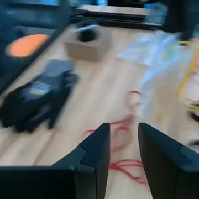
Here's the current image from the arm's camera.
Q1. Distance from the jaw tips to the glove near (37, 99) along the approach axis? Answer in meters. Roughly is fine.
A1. 0.29 m

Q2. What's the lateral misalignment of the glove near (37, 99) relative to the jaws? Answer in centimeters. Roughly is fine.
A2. 18 cm left

